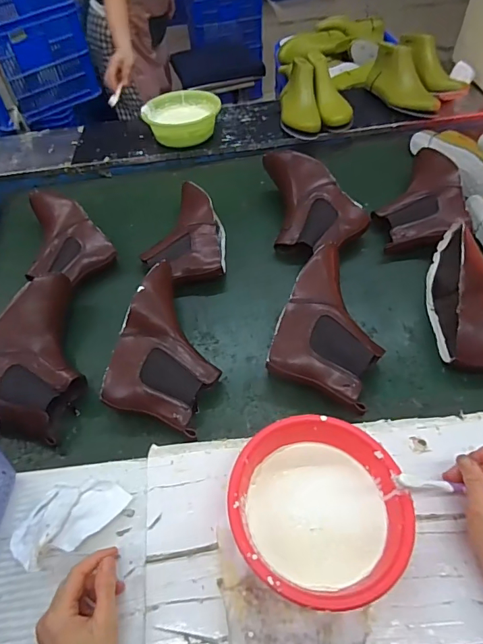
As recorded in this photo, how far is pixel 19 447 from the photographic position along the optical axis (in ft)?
2.06

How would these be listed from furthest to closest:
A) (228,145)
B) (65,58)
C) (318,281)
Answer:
1. (65,58)
2. (228,145)
3. (318,281)

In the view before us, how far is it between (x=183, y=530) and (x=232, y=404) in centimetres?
19.9

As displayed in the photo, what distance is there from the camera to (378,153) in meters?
1.04

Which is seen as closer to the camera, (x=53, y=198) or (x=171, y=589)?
(x=171, y=589)

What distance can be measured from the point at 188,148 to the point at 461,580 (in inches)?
38.97

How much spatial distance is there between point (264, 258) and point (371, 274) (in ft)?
0.68

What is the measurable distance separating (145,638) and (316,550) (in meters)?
0.21

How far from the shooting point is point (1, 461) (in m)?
0.50

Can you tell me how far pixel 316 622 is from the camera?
18.06 inches

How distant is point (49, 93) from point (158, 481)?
4.887 feet

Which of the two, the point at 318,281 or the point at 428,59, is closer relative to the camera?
the point at 318,281

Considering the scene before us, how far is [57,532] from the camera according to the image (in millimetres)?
486

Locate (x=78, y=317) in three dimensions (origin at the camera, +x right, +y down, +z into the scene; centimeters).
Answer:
(-30.2, -0.9, 76.7)

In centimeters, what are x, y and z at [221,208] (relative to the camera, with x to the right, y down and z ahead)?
(-4.3, -24.3, 89.3)

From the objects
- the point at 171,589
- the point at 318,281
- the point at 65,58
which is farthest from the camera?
the point at 65,58

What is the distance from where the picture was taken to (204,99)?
107.9cm

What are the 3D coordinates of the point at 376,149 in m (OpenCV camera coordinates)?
(0.330, -0.426, 1.056)

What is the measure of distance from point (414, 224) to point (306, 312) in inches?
12.67

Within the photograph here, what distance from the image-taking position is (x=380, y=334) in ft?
2.35

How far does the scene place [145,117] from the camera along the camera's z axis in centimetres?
102.7

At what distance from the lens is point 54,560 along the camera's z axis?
19.79 inches

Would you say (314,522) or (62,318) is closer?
(314,522)
